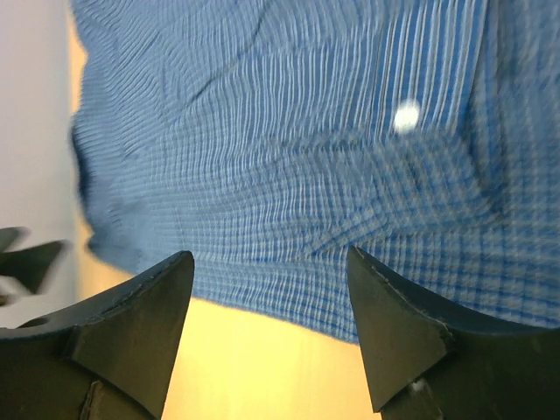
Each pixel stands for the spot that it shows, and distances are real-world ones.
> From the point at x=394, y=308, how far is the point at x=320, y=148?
Roughly 0.134 meters in a straight line.
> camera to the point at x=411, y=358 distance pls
It's 0.076 meters away.
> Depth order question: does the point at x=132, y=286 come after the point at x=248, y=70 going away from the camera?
No
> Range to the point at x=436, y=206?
Somewhere near 0.160 meters.
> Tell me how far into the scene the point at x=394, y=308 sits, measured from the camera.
Roughly 0.088 meters from the viewpoint.
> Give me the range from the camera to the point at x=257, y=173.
Estimated at 0.253 meters.
